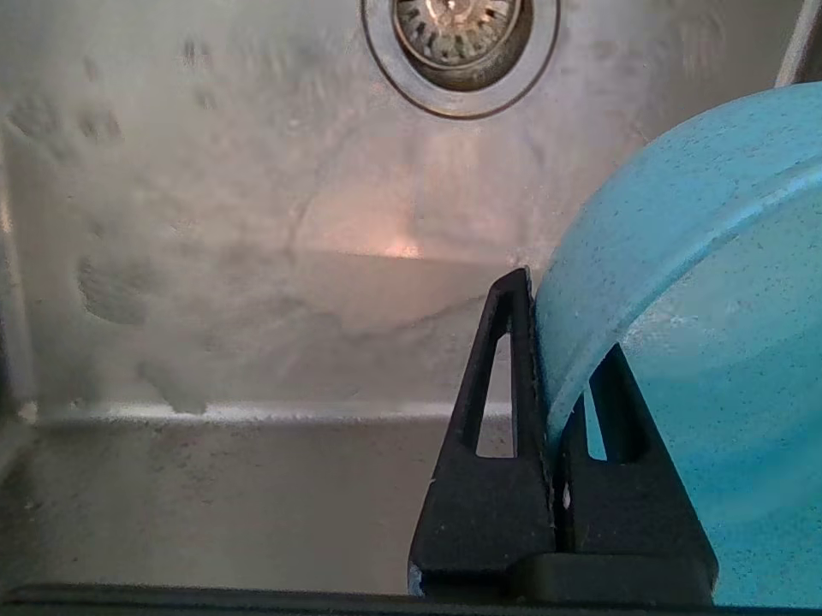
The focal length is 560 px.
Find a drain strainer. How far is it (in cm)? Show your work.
Location: (461, 50)
Edges: (376, 59), (546, 59)
Size in pixels = 546 - 376 = 170 px
Real size ≈ 10.6 cm
Distance = focal length · real size / size in pixels = 560 · 10.6 / 170 = 34.9 cm
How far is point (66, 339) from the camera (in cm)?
32.5
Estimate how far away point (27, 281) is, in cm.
30.8
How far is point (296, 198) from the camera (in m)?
0.336
